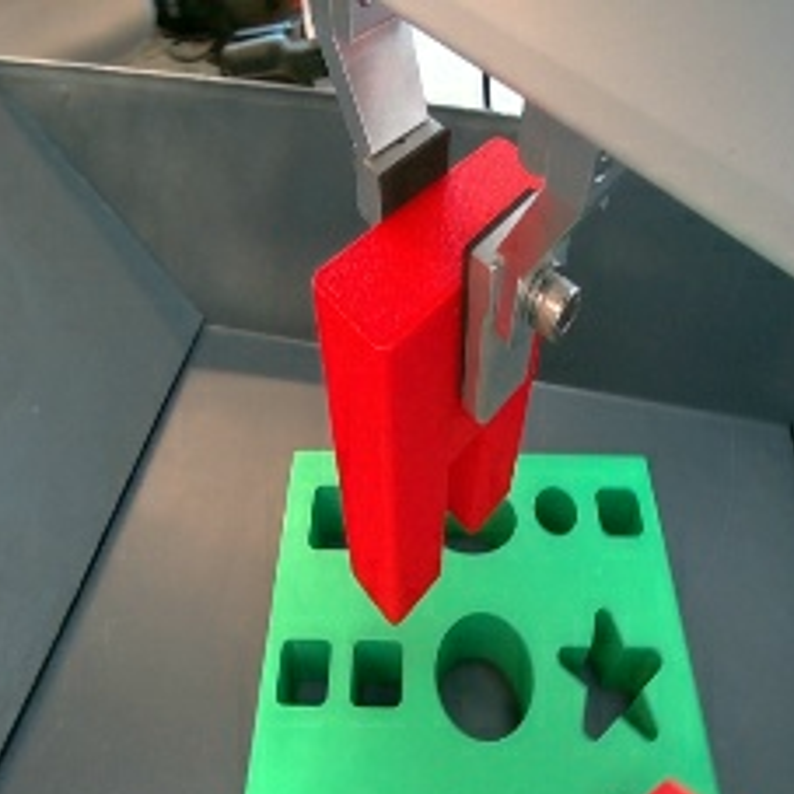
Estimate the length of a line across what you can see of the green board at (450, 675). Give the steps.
True size ≈ 22.7 cm
Edge pixels: (264, 675), (690, 675)
Apparent size = 690 − 264 = 426 px
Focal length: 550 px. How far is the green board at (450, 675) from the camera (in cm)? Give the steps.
Depth = focal length × true size / apparent size = 550 × 22.7 / 426 = 29.3 cm
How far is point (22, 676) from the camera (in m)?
0.323
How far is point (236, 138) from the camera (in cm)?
39.7
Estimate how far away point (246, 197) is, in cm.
41.8
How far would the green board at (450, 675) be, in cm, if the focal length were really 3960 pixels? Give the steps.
Depth = focal length × true size / apparent size = 3960 × 22.7 / 426 = 211.0 cm
